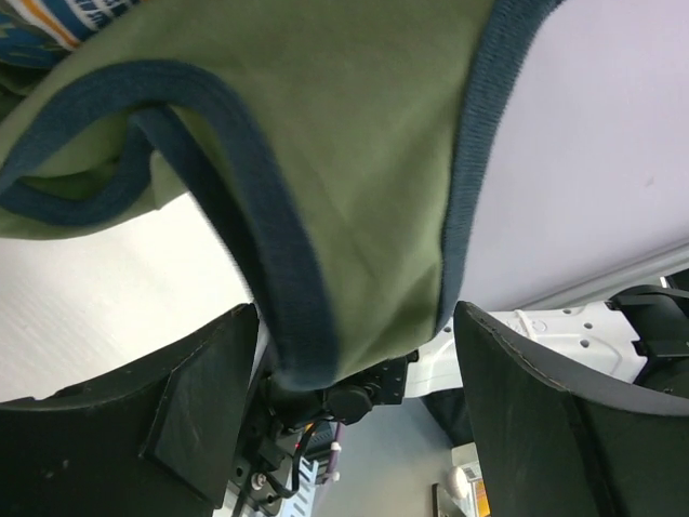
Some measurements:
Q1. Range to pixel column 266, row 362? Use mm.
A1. Around 419 mm.

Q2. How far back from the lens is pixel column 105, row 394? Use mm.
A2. I'd estimate 72 mm.

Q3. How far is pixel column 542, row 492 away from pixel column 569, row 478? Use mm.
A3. Roughly 13 mm.

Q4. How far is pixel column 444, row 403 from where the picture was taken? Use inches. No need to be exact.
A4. Roughly 30 in.

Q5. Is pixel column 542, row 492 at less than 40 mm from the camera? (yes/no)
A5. no

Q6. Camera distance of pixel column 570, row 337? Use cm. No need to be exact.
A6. Somewhere near 34 cm.

